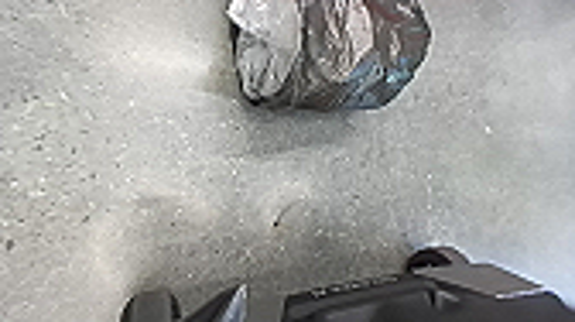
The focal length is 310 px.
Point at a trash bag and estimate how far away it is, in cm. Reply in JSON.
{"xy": [330, 53], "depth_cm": 45.6}
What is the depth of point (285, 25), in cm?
45.8
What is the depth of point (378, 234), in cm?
71.9
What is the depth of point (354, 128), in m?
0.719
